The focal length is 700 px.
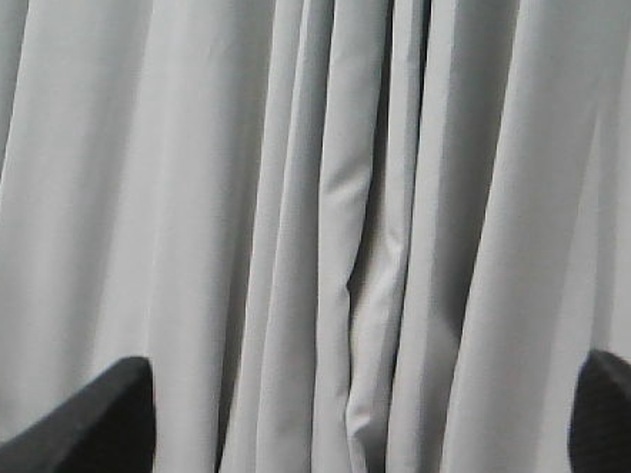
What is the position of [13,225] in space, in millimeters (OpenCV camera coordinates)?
(-347, -14, 846)

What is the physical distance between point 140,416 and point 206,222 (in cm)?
63.7

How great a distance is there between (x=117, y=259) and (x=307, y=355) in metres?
0.28

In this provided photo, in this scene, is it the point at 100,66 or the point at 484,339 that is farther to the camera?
the point at 100,66

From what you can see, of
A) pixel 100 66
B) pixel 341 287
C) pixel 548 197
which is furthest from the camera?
pixel 100 66

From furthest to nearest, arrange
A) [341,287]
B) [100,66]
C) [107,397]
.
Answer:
[100,66], [341,287], [107,397]

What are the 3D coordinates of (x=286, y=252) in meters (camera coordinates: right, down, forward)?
(-0.028, 0.015, 0.671)

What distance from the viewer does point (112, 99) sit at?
0.83m

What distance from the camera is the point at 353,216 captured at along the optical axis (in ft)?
2.12

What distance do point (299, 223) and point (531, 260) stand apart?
0.720ft

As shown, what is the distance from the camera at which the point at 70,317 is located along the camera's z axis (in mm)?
831

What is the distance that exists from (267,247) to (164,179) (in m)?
0.15

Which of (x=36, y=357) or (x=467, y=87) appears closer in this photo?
(x=467, y=87)

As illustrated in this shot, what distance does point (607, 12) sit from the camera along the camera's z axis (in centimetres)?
59.2

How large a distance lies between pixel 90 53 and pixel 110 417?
0.79 metres

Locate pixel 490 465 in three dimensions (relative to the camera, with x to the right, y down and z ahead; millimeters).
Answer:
(151, 197, 603)

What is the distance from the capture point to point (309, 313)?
0.68 metres

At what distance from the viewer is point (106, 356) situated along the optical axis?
832mm

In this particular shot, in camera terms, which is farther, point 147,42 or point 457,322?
point 147,42

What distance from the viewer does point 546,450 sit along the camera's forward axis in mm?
601

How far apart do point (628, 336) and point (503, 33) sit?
0.944 ft

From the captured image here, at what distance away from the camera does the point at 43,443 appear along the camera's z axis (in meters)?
0.09

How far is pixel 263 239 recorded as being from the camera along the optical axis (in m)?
0.69
